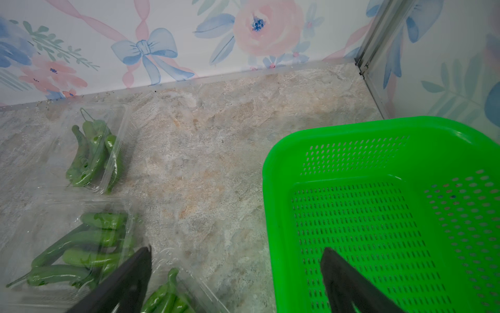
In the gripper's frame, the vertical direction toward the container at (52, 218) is down.
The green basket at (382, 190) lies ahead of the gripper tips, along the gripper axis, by 0.17 meters.
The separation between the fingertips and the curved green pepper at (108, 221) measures 0.27 meters.
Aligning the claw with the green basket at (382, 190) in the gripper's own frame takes 0.23 meters to the right and 0.08 meters down.
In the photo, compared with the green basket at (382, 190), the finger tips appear lower.
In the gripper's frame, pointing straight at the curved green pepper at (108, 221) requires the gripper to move down.
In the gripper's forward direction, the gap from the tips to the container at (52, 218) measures 0.18 meters.
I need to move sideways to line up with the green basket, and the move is 0.23 meters to the right.
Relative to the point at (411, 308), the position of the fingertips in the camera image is higher.
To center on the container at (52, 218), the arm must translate left.
